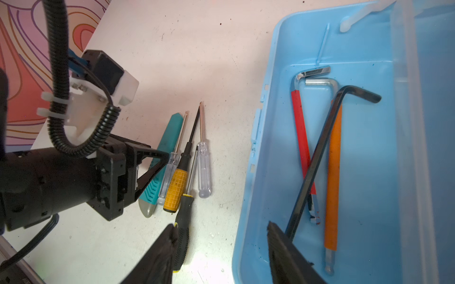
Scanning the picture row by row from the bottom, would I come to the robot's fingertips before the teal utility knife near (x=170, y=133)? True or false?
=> True
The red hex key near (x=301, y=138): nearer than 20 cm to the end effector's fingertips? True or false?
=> True
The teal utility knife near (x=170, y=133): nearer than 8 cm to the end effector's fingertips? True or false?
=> False
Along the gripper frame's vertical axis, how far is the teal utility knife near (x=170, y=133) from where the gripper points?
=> Down: 2.0 cm
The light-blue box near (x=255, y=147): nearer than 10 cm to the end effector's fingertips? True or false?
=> True
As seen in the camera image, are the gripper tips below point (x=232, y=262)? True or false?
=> False
